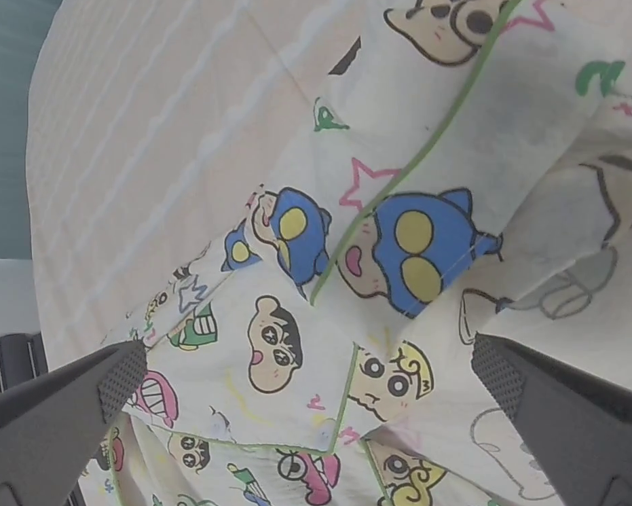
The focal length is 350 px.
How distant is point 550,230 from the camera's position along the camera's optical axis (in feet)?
0.295

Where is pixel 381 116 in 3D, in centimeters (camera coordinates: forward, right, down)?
(12.1, 2.5, -4.9)

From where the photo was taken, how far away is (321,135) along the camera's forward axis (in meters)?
0.138

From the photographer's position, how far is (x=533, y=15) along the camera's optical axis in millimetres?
79

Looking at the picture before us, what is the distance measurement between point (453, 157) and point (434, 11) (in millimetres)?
50

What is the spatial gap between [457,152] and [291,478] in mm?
188

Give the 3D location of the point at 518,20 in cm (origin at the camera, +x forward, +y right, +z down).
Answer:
(8.2, 6.3, -6.6)

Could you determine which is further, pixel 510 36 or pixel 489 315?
pixel 489 315

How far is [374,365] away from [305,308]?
0.046 metres

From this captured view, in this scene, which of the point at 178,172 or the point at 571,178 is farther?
the point at 178,172

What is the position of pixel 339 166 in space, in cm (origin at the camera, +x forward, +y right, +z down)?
(13.5, 0.9, -3.3)

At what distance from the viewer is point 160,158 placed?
0.274m

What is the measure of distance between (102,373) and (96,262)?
1.140ft

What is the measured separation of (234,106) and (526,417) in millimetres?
221

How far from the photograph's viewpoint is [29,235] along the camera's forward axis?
1.685 meters

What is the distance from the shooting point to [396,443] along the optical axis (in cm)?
15.4

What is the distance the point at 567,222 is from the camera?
0.085 m

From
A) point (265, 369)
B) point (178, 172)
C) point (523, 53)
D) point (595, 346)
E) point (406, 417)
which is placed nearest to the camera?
point (523, 53)

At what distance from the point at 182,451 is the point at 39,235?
0.558 meters

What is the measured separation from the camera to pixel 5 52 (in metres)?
0.838

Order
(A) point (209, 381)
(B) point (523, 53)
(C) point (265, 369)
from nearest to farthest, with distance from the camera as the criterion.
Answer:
(B) point (523, 53) → (C) point (265, 369) → (A) point (209, 381)

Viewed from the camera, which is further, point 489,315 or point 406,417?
point 406,417

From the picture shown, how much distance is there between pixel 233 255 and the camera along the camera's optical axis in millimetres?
192
